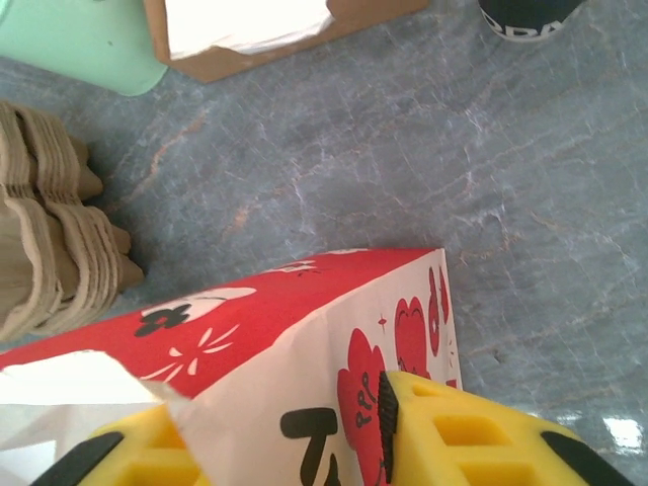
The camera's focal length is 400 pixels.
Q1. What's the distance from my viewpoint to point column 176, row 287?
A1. Point column 176, row 287 sits about 39.2cm away.

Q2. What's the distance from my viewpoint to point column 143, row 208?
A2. Point column 143, row 208 sits about 40.2cm away.

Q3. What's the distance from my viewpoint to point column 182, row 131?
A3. Point column 182, row 131 sits about 37.6cm away.

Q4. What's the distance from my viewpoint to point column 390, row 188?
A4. Point column 390, row 188 sits about 30.5cm away.

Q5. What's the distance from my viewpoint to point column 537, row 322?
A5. Point column 537, row 322 sits about 27.3cm away.

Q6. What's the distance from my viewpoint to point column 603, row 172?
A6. Point column 603, row 172 sits about 25.2cm away.

